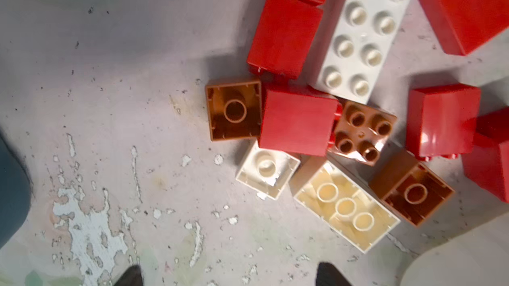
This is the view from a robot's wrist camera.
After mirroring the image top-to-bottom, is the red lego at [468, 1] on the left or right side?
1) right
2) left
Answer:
1
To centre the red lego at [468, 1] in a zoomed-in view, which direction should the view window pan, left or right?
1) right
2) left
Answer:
1
